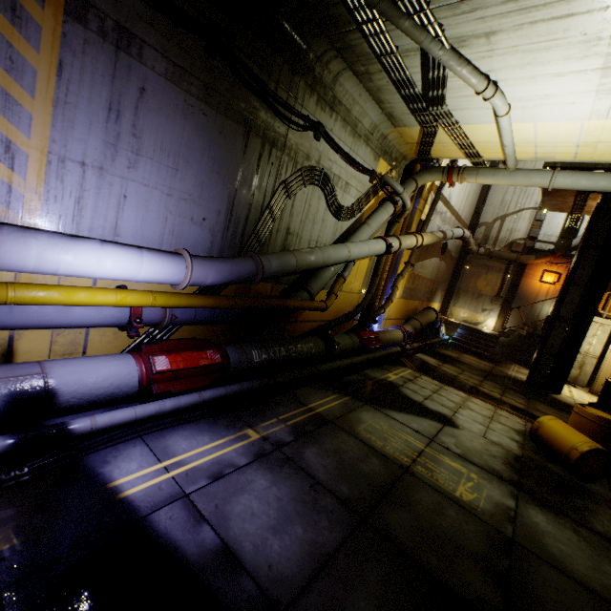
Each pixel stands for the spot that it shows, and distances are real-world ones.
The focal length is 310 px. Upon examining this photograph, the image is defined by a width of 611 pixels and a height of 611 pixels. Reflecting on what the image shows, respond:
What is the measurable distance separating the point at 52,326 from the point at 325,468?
4155 millimetres

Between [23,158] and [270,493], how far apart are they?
5.12m

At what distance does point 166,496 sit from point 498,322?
21.2 meters

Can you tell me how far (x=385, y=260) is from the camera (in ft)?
39.3

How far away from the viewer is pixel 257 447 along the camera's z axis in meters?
4.53

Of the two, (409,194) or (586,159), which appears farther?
(409,194)

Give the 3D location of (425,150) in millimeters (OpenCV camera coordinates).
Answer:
(3864, -5003, 9852)

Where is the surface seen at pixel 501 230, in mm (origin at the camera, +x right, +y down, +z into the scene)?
(12523, -4784, 19500)

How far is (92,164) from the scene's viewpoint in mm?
4277

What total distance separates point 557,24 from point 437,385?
8.47 m

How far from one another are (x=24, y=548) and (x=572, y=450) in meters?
8.49

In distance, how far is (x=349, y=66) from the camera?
685cm

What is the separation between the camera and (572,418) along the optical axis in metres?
7.09

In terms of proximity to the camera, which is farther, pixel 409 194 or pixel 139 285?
pixel 409 194

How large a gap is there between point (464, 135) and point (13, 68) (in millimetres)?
9134

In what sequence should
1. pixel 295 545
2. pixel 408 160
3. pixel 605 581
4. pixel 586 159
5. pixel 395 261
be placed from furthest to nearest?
pixel 395 261 → pixel 408 160 → pixel 586 159 → pixel 605 581 → pixel 295 545

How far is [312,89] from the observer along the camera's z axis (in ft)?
22.5

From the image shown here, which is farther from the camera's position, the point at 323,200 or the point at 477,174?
the point at 477,174

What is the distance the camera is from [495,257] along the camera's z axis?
1908cm

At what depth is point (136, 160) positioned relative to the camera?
15.3ft

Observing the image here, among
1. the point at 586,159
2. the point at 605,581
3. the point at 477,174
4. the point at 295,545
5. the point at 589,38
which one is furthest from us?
the point at 477,174

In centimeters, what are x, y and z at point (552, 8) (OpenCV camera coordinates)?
(352, -425, 436)

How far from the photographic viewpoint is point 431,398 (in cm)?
840
